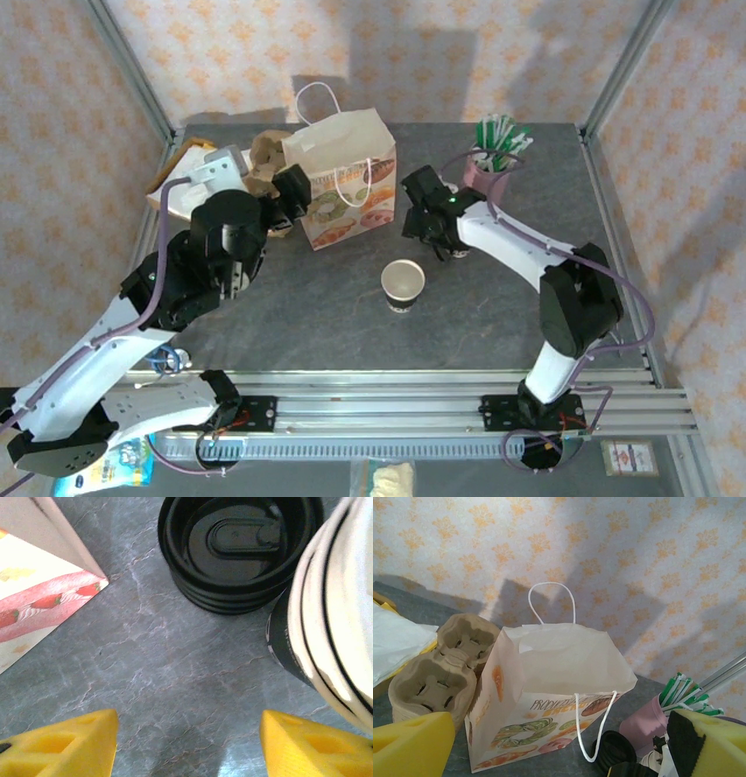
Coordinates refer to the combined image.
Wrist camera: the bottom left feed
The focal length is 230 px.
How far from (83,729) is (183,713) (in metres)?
0.130

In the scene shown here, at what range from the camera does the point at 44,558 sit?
0.432 feet

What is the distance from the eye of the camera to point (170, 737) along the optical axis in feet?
0.643

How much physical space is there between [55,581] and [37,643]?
0.089 meters

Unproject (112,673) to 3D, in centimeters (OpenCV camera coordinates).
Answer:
(-6.9, 3.5, 20.3)

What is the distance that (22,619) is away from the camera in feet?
0.545

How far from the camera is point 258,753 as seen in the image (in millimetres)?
185

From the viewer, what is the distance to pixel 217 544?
0.145 meters

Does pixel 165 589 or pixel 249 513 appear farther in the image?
pixel 165 589

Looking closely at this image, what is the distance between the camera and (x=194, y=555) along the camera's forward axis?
0.146 meters

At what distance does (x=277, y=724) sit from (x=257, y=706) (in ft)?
0.373

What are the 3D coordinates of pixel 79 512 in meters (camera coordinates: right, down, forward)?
(-0.100, -0.112, 0.206)

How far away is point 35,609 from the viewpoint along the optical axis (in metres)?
0.167

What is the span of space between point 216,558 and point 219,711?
0.122 m

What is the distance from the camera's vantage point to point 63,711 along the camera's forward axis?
211mm

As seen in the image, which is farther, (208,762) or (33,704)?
(33,704)

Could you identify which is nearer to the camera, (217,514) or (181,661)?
(217,514)
